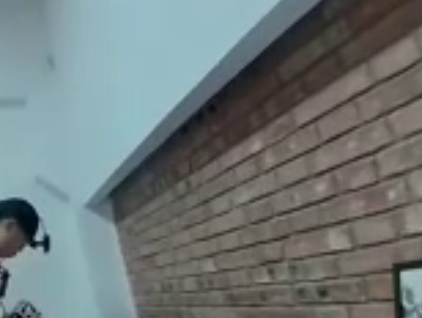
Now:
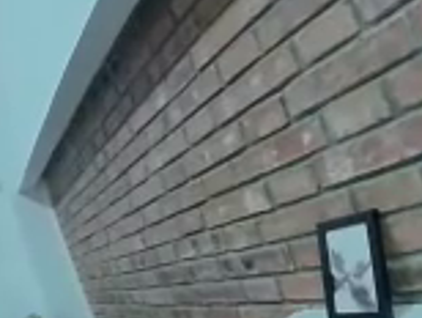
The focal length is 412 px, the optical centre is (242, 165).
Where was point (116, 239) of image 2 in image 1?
[184, 260]
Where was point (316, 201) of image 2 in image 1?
[394, 246]
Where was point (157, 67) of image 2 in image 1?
[256, 118]
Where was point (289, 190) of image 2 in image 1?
[370, 234]
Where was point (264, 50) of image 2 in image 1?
[362, 121]
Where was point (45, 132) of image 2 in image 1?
[131, 157]
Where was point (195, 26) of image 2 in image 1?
[300, 91]
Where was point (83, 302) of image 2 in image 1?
[133, 314]
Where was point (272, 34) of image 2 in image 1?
[371, 110]
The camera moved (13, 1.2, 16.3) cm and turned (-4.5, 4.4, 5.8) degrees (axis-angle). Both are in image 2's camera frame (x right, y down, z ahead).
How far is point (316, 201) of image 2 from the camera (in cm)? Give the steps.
In image 1: (394, 246)
Lens distortion: too large to triangulate
Estimated depth ≈ 63.1 cm
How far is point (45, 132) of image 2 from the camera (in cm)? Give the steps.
In image 1: (131, 157)
Lens distortion: too large to triangulate
Estimated depth ≈ 132.6 cm
